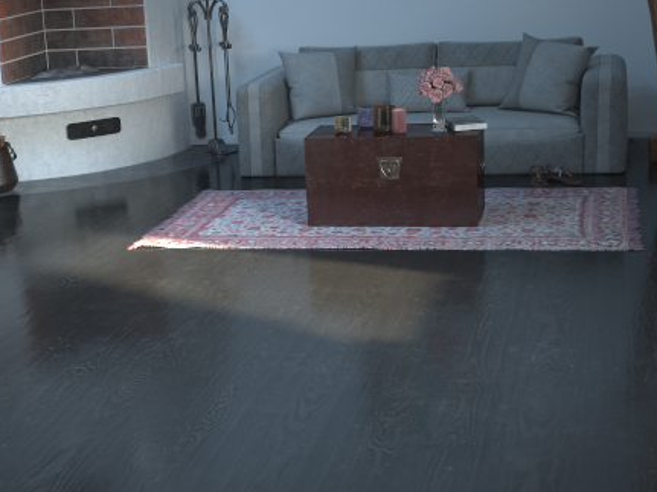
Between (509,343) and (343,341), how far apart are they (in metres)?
0.65

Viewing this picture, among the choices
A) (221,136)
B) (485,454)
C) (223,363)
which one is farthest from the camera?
(221,136)

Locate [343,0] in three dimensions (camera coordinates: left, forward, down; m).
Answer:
(-0.10, 9.77, -1.75)

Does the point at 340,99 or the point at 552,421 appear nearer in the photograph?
the point at 552,421

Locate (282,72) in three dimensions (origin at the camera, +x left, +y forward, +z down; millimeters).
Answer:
(316, 9278, -1185)

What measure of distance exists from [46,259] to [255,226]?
1.20 meters

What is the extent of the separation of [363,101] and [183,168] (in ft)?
4.33

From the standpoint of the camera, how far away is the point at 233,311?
592 centimetres

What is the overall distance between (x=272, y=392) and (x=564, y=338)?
123 centimetres

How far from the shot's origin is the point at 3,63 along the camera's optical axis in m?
9.00

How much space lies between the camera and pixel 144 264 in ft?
22.3

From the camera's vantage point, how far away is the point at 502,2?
31.4 feet

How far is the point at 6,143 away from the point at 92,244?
1.95 m

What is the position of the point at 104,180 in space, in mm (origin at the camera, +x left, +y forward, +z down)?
(1513, 9059, -444)

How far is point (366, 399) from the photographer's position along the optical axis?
480cm

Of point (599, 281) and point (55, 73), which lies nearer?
point (599, 281)

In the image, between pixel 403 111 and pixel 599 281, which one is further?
pixel 403 111

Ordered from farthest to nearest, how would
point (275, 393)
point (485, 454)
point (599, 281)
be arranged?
point (599, 281)
point (275, 393)
point (485, 454)

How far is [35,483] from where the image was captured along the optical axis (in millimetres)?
4175

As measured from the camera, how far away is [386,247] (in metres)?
6.90

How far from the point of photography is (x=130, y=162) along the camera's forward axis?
9558 mm

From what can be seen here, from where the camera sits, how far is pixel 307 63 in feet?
29.5

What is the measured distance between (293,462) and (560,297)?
2041 millimetres
